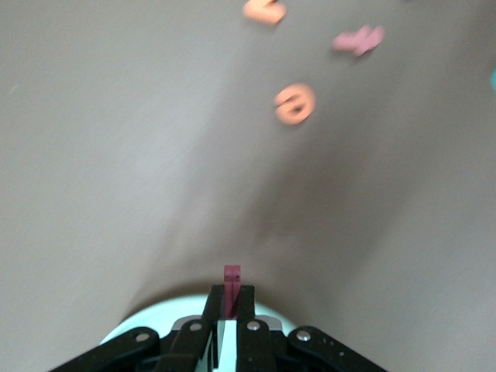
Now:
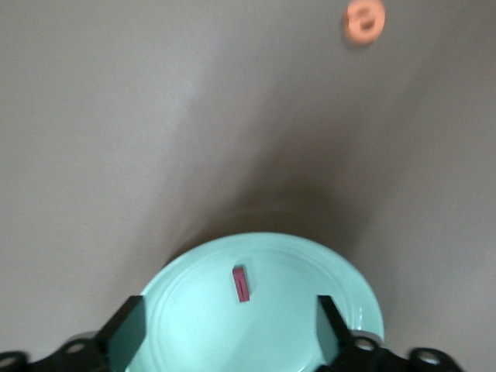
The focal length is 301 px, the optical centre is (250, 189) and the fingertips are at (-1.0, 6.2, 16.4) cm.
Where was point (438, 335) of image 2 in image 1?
out of view
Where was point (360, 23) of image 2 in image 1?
[289, 106]
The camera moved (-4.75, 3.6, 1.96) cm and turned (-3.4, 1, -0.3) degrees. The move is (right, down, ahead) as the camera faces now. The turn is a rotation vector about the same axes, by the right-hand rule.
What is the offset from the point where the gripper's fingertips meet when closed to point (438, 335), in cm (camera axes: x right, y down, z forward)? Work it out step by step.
In image 1: out of view, so can't triangulate
Depth ≈ 26.3 cm
Right of the camera ≈ 16.6 cm
Down from the camera ≈ 13.0 cm
From the fingertips = (right, down, depth) - fingertips = (16.6, 13.0, 26.3) - (-1.0, 6.2, 16.4) = (17.6, 6.8, 9.9) cm
Between the fingers? no
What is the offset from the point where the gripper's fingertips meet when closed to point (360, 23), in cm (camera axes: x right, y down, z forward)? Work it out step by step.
In image 1: (289, 106)
Lens distortion: small
Without the rotation = (289, 106) rotated by (3.4, -1, 0.3) degrees = (285, 87)
Disparity in x = 285 - 360 = -75 px
Pixels from centre = 285 - 250 = 35 px
Depth = (focal length * move right - pixels from centre * move ahead) / disparity = (301 * (-4.75) - 35 * 1.96) / (-75) = (-1429.75 - 68.6) / (-75) = -1498.35 / (-75) = 20.0 cm
Right of the camera ≈ 7.4 cm
Down from the camera ≈ -11.2 cm
From the fingertips = (right, down, depth) - fingertips = (7.4, -11.2, 20.0) - (-1.0, 6.2, 16.4) = (8.4, -17.4, 3.6) cm
Between the fingers? no
